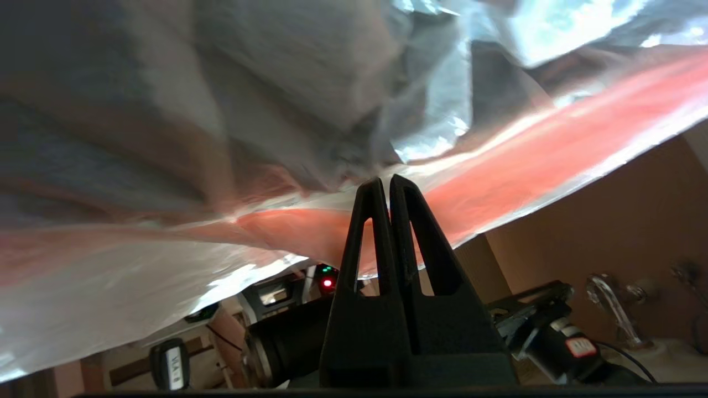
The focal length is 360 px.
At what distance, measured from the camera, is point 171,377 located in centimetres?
36.8

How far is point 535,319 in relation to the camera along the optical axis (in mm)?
487

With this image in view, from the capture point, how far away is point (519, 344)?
1.647ft

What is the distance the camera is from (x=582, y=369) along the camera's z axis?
0.452 metres
